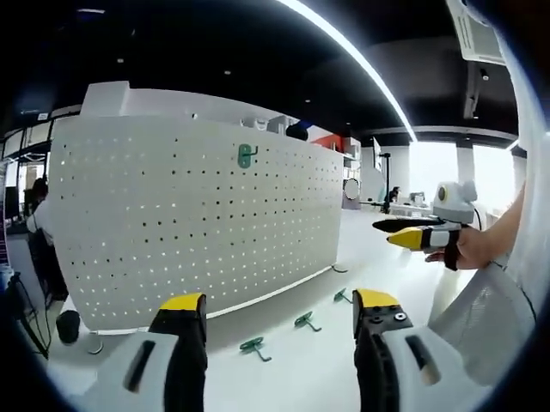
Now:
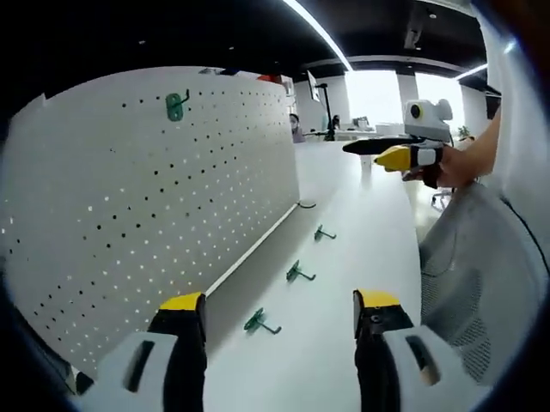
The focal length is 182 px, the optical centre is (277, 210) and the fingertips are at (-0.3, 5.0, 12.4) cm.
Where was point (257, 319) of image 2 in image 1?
[255, 345]
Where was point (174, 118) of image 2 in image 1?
[242, 164]
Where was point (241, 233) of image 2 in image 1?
[271, 275]
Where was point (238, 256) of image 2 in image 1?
[262, 293]
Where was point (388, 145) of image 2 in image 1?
[406, 226]
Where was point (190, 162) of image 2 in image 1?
[246, 204]
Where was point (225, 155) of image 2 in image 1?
[277, 206]
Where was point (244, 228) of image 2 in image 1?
[275, 272]
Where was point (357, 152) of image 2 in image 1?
[383, 229]
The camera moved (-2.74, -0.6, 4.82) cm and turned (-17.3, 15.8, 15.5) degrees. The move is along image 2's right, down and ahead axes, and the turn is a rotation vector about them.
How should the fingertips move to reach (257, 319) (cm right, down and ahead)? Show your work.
Same point in image 1: (255, 345)
Lens distortion: too large to triangulate
Depth by eye ≈ 23.8 cm
Right of the camera ≈ -3.0 cm
Down from the camera ≈ 16.5 cm
Offset = (right, down, depth) - fingertips = (-3.0, 16.5, 23.8) - (-0.3, 5.0, 12.4) = (-2.7, 11.5, 11.4) cm
Between the fingers? no
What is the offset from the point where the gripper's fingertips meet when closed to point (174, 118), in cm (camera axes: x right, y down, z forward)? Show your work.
Same point in image 1: (242, 164)
Lens distortion: too large to triangulate
Depth by eye ≈ 20.3 cm
Right of the camera ≈ -14.7 cm
Down from the camera ≈ -13.0 cm
Offset = (right, down, depth) - fingertips = (-14.7, -13.0, 20.3) - (-0.3, 5.0, 12.4) = (-14.4, -18.0, 7.9) cm
Between the fingers? no
